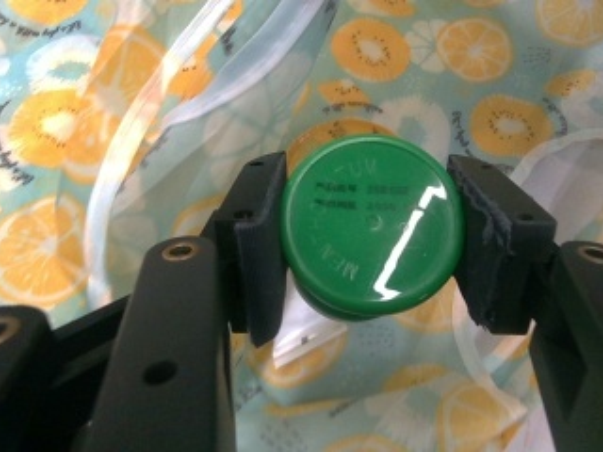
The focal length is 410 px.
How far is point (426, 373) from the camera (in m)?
0.18
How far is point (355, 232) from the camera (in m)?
0.08
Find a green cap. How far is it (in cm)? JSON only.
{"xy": [374, 223], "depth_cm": 7.9}
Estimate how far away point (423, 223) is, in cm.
8.0
